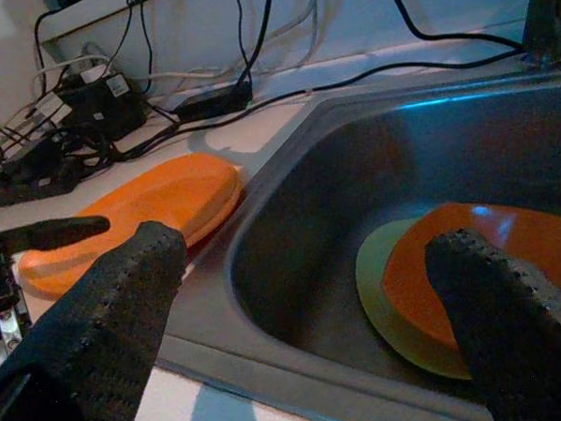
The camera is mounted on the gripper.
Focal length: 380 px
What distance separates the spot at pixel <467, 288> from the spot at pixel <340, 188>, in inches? 15.8 in
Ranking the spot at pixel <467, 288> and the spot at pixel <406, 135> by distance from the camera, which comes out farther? the spot at pixel <406, 135>
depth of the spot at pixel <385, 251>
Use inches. 18.7 in
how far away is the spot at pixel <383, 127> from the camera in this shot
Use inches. 18.5 in
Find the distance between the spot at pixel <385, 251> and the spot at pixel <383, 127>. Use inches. 6.2 in
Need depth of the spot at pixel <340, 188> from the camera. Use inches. 19.0 in
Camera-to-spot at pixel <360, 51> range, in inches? 21.1 in
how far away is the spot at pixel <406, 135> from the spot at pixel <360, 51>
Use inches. 6.3 in
